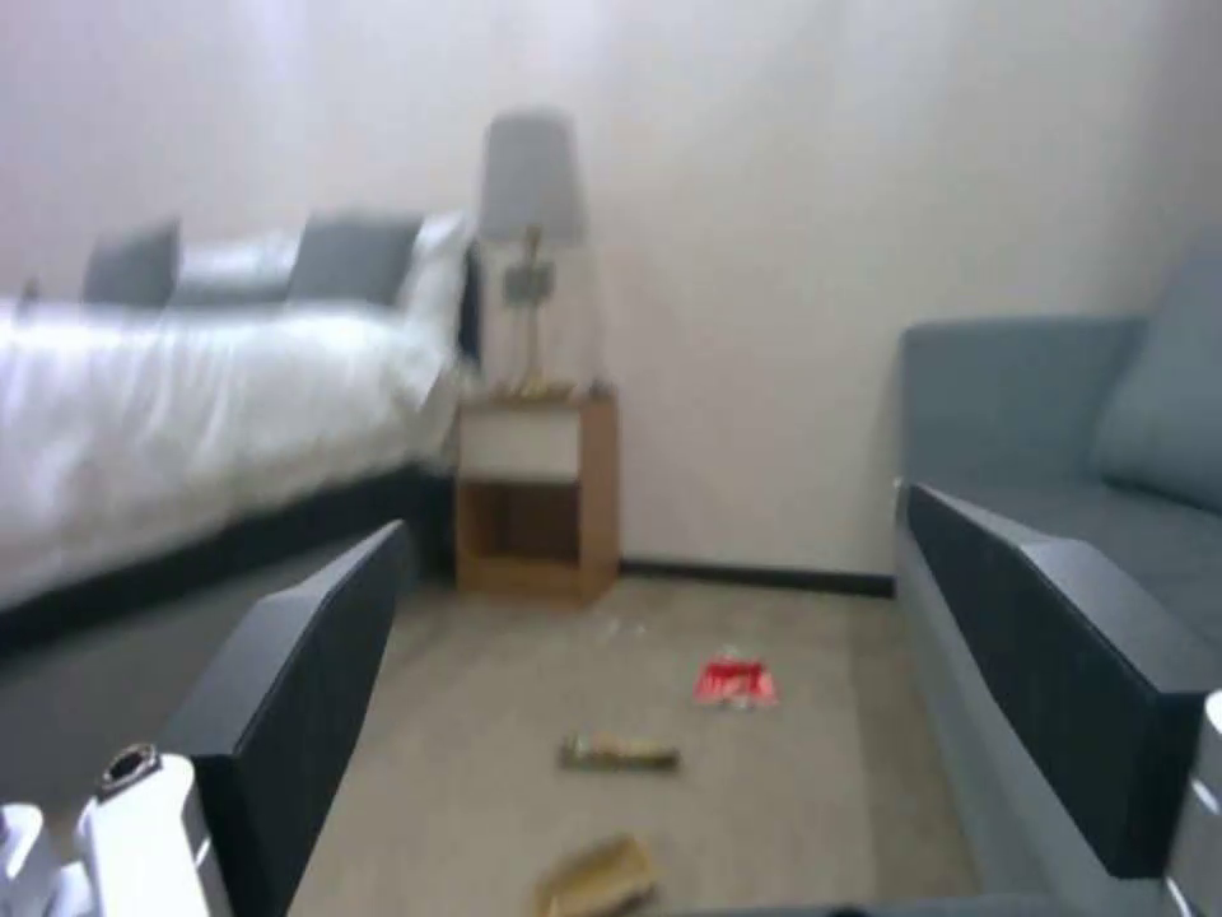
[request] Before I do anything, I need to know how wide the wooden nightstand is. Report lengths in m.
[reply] Approximately 0.48 metres.
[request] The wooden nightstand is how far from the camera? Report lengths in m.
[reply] Approximately 2.05 metres.
